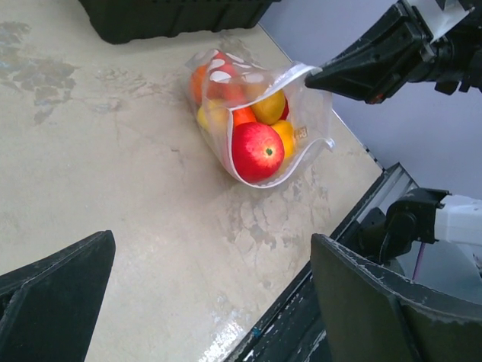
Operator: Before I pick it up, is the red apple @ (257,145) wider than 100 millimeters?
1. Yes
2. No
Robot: 2
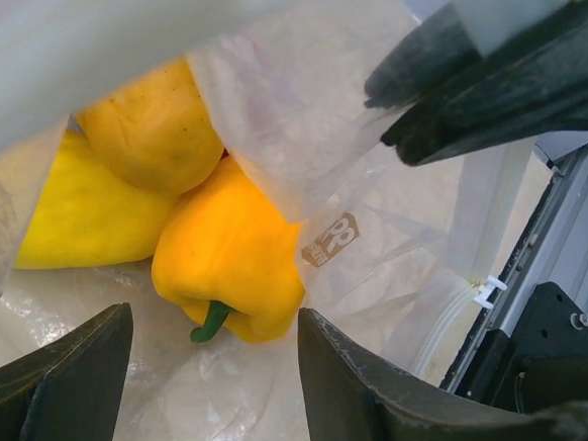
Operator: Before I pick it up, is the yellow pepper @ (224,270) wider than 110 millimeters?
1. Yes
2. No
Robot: 2
